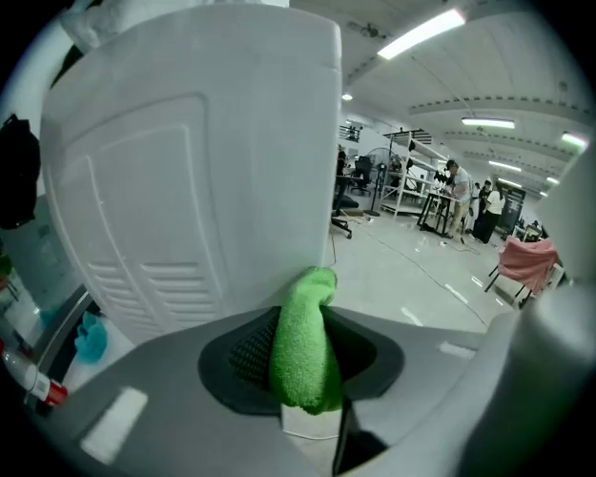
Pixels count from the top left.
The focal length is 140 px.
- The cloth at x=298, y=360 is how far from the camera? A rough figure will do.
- Estimated at 7 centimeters.
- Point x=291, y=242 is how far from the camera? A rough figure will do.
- Estimated at 9 centimeters.
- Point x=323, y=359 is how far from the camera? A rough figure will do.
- Estimated at 7 centimeters.
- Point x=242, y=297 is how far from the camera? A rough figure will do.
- Estimated at 10 centimeters.
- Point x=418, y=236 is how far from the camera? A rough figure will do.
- Estimated at 203 centimeters.
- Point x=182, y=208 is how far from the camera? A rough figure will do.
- Estimated at 6 centimeters.
